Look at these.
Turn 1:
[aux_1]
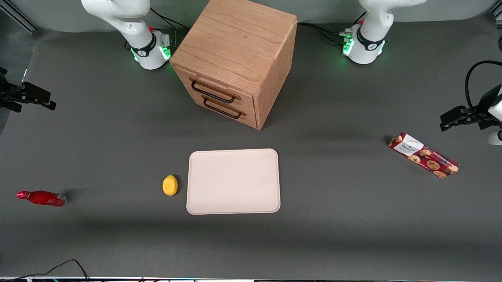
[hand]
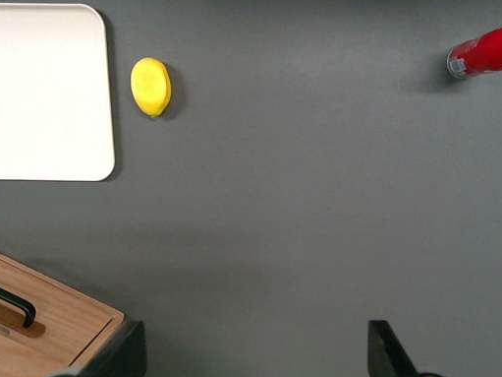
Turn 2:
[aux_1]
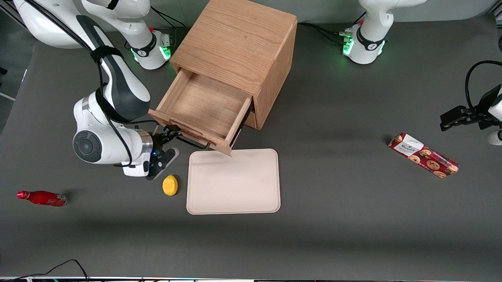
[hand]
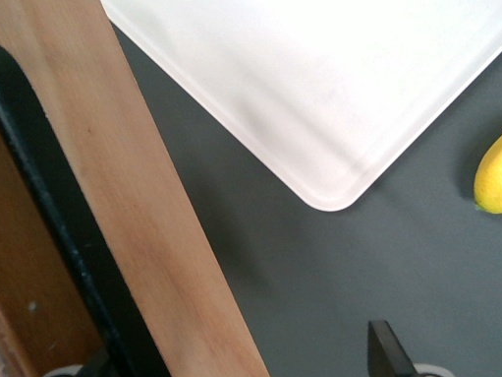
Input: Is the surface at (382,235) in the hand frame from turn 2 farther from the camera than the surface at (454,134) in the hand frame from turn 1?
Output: Nope.
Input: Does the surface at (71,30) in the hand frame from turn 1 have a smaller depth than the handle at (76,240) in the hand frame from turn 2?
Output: Nope.
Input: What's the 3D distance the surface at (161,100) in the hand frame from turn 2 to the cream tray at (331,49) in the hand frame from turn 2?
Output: 18.5 centimetres.
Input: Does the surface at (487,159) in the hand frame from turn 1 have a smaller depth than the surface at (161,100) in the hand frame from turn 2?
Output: Nope.
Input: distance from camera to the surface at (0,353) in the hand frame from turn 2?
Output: 17.4 centimetres.
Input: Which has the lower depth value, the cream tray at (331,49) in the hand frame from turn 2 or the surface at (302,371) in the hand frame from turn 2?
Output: The cream tray at (331,49) in the hand frame from turn 2.
